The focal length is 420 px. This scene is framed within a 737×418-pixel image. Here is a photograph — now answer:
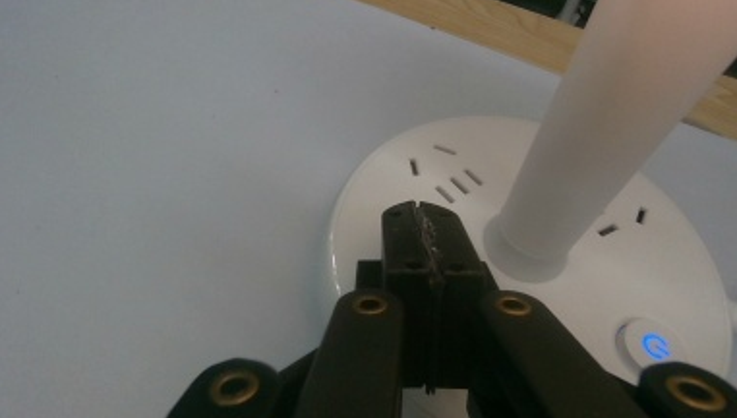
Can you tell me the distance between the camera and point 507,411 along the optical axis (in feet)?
0.203

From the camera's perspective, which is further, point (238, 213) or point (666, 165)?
point (666, 165)

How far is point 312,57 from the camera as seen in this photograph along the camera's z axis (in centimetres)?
22.2

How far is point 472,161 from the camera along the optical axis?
14.2 cm

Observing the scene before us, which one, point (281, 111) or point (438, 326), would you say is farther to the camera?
point (281, 111)

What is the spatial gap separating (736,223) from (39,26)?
1.134 feet

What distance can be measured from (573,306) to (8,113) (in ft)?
0.770

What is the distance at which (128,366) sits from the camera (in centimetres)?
12.5

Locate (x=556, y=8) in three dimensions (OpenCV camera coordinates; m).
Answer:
(0.690, -0.736, 1.538)

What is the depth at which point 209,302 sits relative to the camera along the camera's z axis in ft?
0.455

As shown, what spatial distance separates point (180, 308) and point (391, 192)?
78mm

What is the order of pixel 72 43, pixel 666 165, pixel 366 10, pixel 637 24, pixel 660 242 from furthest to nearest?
1. pixel 366 10
2. pixel 72 43
3. pixel 666 165
4. pixel 660 242
5. pixel 637 24

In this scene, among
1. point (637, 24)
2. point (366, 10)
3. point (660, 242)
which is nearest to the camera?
point (637, 24)

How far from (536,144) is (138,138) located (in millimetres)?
162

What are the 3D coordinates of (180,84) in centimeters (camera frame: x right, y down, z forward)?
(-9.0, -6.0, 20.4)

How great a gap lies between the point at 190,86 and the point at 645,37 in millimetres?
192

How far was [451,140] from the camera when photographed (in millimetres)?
148

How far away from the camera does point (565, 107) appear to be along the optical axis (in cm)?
8.1

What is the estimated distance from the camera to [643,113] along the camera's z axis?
7.1 centimetres

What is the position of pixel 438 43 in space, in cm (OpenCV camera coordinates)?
(3.9, -9.3, 23.7)

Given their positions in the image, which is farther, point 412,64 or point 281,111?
point 412,64

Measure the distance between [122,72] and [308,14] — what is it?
0.105 meters

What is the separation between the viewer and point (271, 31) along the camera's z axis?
0.766 feet
